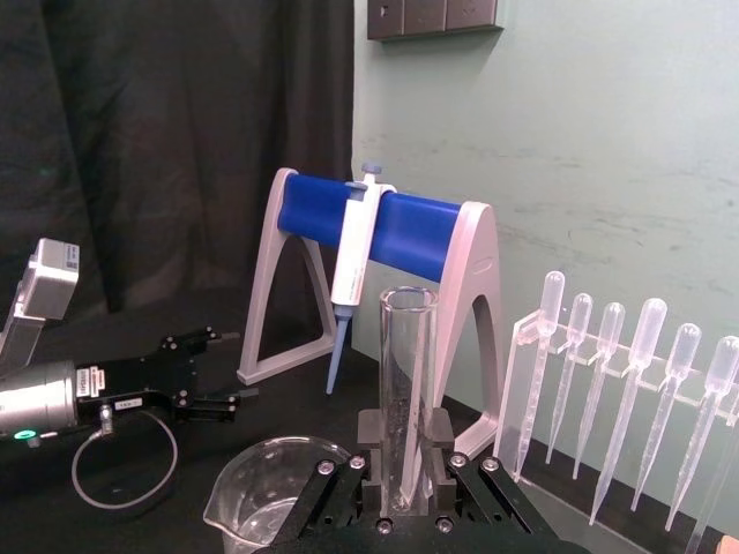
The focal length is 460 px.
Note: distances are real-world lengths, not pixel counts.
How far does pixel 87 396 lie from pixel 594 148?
2.293 feet

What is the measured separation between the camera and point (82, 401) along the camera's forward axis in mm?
372

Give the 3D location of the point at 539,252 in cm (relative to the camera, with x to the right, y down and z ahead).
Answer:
(28.6, -4.3, 75.9)

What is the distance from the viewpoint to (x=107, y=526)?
0.392 m

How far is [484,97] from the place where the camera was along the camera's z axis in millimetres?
759

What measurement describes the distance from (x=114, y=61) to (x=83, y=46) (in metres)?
0.043

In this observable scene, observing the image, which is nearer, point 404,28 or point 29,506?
point 29,506

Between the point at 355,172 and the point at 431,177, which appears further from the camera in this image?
the point at 355,172

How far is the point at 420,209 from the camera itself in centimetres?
41.3

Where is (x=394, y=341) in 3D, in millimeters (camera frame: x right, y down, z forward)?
(7, 18, 130)

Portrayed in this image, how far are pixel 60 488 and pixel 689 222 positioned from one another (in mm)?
795

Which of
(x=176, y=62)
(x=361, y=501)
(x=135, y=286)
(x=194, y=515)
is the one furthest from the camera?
(x=135, y=286)

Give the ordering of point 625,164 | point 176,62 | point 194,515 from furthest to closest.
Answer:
point 176,62
point 625,164
point 194,515

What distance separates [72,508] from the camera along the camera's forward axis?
1.341 feet

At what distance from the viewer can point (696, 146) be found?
0.583m

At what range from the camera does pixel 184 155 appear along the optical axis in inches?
31.18

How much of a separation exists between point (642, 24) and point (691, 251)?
307 mm

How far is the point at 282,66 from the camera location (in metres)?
0.830

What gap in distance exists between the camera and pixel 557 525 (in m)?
0.399

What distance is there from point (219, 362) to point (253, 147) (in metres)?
0.425

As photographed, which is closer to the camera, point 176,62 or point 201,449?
point 201,449

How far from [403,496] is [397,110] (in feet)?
2.747

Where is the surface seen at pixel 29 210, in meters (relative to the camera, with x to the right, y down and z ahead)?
(-0.491, -0.098, 0.652)
